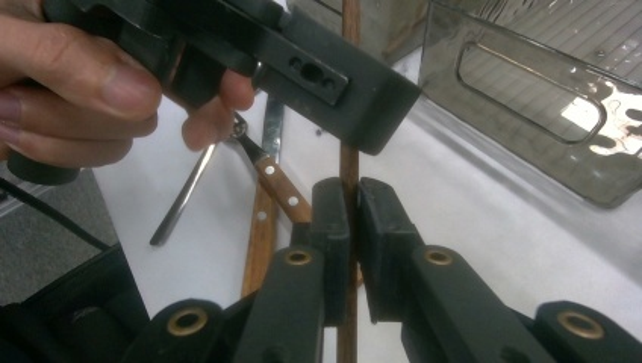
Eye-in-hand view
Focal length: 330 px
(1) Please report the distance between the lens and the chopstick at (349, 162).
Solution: roughly 9.3 centimeters
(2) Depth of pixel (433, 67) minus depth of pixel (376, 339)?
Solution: roughly 6.3 centimeters
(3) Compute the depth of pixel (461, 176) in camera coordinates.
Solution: roughly 21.5 centimeters
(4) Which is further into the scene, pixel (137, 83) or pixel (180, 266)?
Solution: pixel (180, 266)
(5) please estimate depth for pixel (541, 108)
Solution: roughly 18.2 centimeters
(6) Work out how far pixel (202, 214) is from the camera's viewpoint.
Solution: roughly 22.2 centimeters
